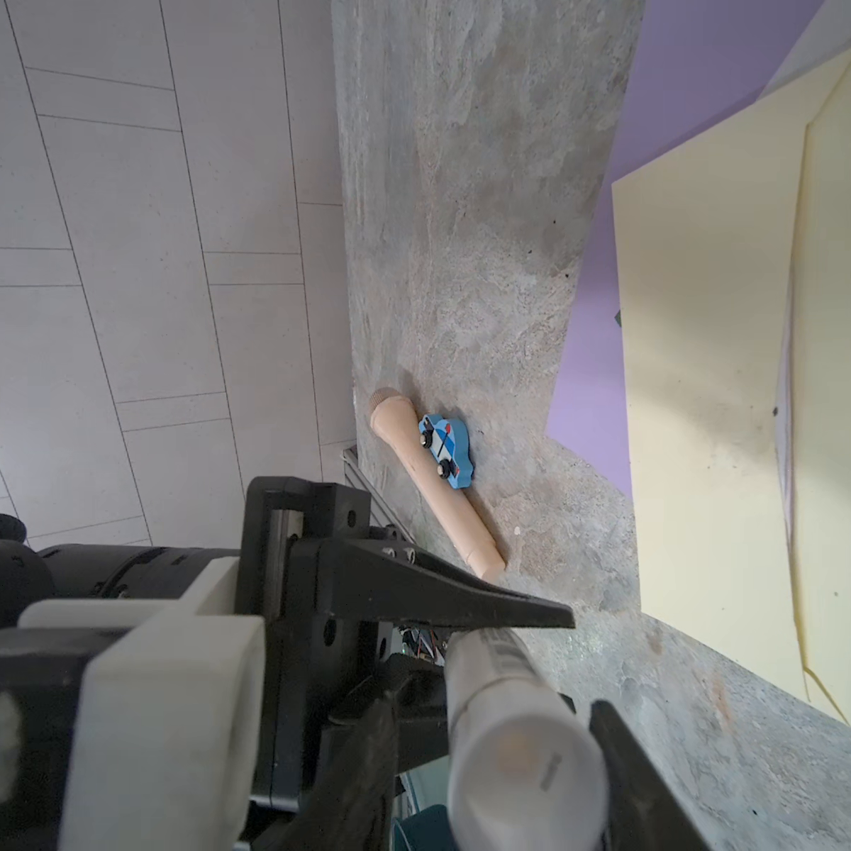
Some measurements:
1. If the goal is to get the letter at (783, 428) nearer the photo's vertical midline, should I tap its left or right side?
right
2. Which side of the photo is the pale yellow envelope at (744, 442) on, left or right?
right
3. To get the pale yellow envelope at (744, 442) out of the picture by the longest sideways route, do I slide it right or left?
left
